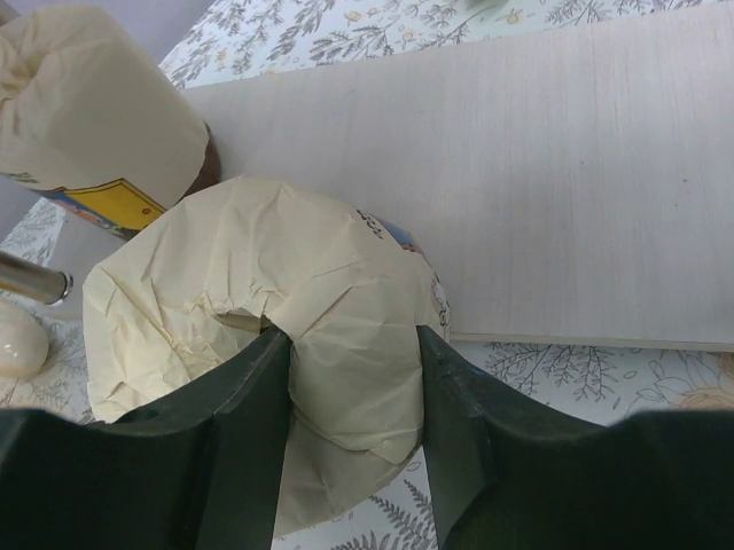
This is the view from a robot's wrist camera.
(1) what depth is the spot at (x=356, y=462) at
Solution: Approx. 12.9cm
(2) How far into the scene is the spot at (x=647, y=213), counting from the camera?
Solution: Approx. 22.6cm
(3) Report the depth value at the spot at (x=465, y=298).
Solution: Approx. 24.1cm
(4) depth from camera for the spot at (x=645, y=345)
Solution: Approx. 21.7cm
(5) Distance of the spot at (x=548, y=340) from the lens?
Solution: Approx. 22.8cm
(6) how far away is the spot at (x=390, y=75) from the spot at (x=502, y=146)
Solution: Approx. 9.9cm
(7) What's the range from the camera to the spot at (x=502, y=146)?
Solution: Approx. 26.4cm
